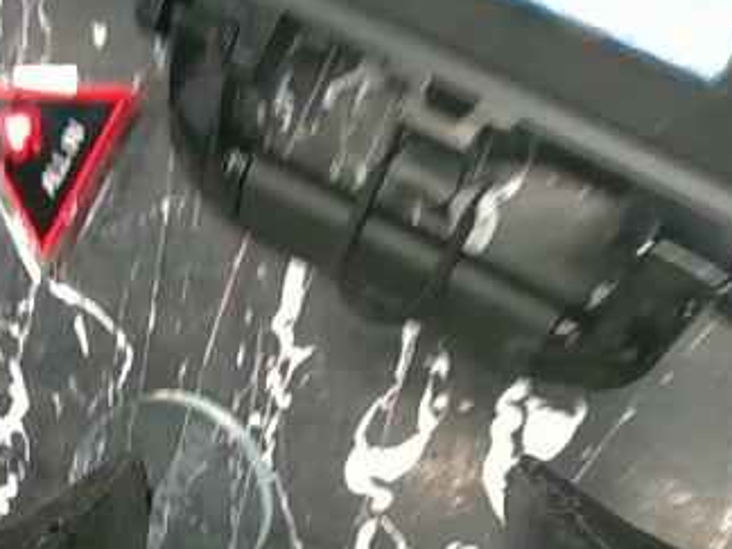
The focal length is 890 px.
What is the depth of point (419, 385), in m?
0.252
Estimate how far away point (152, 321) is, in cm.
26.8
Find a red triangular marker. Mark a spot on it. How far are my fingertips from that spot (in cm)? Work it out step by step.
Where the fingertips would meet: at (322, 479), depth ≈ 14.9 cm
Red triangular marker: at (50, 143), depth ≈ 26.0 cm
Ahead = object depth - fingertip depth = 26.0 - 14.9 = 11.1 cm
Right of the fingertips ≈ -8.1 cm
Down from the fingertips ≈ -8.4 cm
Distance = √(ahead² + right² + down²) = √(11.1² + (-8.1)² + (-8.4)²) = 16.1 cm
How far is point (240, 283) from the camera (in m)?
0.260
